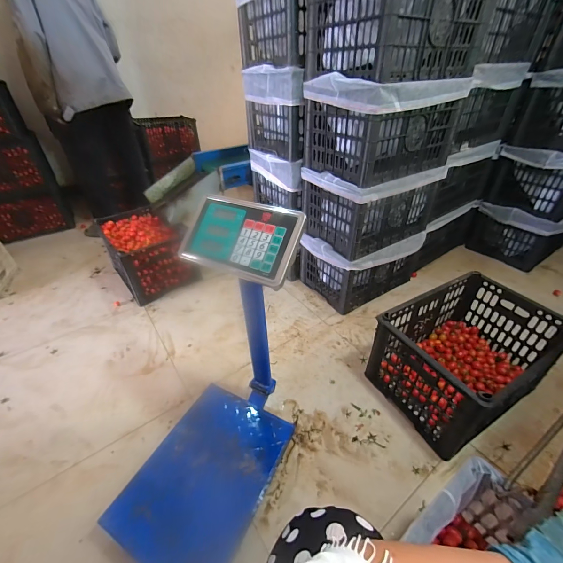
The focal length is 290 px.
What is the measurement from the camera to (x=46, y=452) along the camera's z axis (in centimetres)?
81.7

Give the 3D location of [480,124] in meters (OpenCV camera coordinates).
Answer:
(0.856, -0.675, 1.227)

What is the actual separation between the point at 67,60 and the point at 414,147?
1.669 meters

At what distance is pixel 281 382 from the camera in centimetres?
99.1

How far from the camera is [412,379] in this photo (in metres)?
0.853

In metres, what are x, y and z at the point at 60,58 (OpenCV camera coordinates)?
(-1.060, -1.069, 1.373)

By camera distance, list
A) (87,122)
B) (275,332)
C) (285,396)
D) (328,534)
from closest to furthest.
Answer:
(328,534) < (285,396) < (275,332) < (87,122)

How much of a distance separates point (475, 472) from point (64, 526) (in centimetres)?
91.2

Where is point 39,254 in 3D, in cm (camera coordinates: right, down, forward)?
(-146.4, -16.6, 172.7)

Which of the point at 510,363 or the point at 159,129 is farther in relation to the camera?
the point at 159,129

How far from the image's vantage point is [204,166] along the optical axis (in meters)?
1.564

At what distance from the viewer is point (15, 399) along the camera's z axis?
3.203 feet

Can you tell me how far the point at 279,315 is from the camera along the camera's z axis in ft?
4.151

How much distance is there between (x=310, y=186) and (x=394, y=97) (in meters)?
0.434

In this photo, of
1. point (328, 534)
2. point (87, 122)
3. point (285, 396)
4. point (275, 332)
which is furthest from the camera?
point (87, 122)

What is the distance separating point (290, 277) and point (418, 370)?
0.774 meters

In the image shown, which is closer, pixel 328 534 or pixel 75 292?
pixel 328 534

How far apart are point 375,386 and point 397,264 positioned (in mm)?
609

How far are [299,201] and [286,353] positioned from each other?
640 millimetres

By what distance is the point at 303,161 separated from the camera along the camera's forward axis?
111.8 cm

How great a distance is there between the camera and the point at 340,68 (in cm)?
85.4

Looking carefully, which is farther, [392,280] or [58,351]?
[392,280]

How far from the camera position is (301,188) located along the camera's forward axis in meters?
1.189
